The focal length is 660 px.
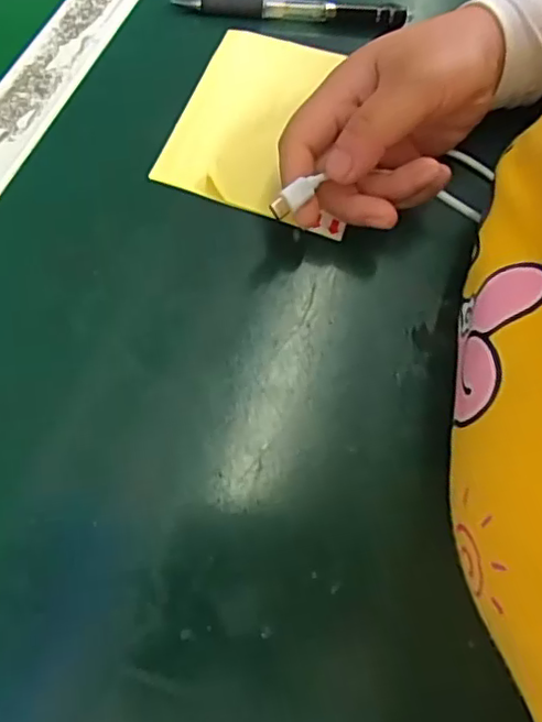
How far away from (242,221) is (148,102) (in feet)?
0.297

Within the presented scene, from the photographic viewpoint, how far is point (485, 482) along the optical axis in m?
0.226

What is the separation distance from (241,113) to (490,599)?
0.245 meters

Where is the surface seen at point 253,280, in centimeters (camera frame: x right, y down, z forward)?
(-0.9, -4.1, 31.9)

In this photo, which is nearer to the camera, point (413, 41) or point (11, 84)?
point (413, 41)

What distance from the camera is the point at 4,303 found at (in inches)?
11.39

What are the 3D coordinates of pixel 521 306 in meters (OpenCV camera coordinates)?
(0.084, -0.021, 0.240)

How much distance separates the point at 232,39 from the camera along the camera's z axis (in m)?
0.355

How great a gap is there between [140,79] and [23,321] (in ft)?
0.502

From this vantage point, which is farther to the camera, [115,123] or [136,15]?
[136,15]

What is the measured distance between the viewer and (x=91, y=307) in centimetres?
30.1

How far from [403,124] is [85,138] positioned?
15.5 cm

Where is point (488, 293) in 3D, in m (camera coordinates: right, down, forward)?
(0.077, -0.027, 0.252)

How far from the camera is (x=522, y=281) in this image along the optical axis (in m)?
0.245

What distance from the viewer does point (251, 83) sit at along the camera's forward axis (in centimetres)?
34.7

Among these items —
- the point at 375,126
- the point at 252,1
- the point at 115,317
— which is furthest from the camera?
the point at 252,1

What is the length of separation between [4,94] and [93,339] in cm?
15.1

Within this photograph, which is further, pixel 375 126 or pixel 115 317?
pixel 115 317

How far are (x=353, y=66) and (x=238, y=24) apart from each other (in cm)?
11.1

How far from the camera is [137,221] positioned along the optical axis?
1.005 ft

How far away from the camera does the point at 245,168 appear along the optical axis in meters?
0.322

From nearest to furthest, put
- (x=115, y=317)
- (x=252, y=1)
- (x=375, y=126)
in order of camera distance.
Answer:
(x=375, y=126)
(x=115, y=317)
(x=252, y=1)

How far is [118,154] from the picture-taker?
31.5cm
